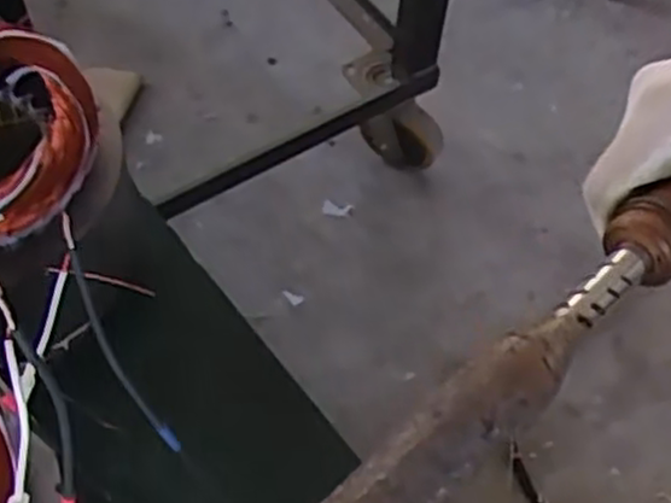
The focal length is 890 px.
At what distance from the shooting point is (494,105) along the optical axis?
150.0 cm

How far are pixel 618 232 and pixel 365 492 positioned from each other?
5.84 inches

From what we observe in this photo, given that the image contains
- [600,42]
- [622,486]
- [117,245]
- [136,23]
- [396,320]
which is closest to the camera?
[117,245]

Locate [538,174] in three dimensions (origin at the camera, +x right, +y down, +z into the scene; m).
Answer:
(0.335, -0.128, 1.475)

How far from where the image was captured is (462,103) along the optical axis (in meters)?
1.473

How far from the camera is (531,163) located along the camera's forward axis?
58.49 inches

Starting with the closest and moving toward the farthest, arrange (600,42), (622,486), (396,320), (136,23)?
(622,486) → (396,320) → (136,23) → (600,42)

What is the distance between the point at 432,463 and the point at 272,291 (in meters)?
1.021

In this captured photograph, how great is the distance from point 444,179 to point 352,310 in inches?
11.18

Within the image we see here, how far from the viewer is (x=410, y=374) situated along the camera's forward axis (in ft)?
4.131

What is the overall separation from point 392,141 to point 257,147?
0.778 feet

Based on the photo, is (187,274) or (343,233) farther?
(343,233)

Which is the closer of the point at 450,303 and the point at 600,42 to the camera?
the point at 450,303

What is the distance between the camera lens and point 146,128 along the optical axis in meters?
1.396

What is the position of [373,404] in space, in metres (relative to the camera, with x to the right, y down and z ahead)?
(0.052, 0.213, 1.251)

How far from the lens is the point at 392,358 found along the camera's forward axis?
1279 millimetres

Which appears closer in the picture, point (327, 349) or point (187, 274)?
point (187, 274)

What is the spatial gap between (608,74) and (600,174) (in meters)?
1.341

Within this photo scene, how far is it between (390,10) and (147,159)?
101.5cm

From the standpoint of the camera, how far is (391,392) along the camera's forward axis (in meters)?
1.257

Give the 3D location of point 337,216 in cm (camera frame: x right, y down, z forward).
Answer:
(0.3, -5.4, 135.8)

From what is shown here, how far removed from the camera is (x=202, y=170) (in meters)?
1.359

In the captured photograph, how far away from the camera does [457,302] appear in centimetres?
135.9
